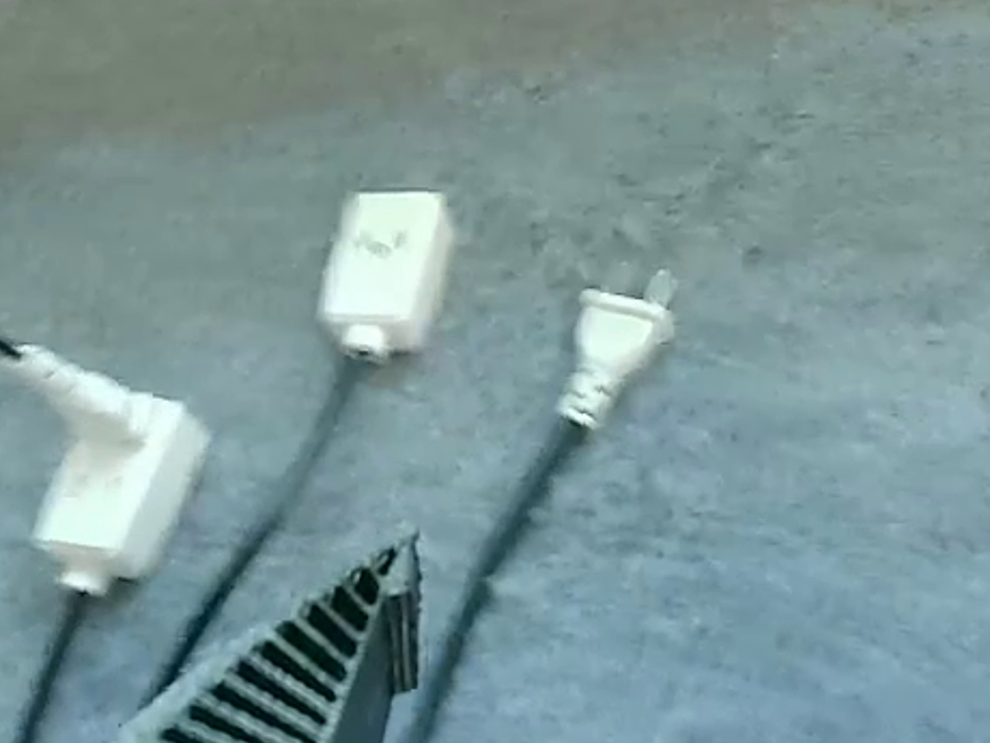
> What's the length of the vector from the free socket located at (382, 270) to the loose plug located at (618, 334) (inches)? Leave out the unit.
2.8
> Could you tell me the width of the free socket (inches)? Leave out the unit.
1.4
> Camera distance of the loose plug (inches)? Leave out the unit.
10.1
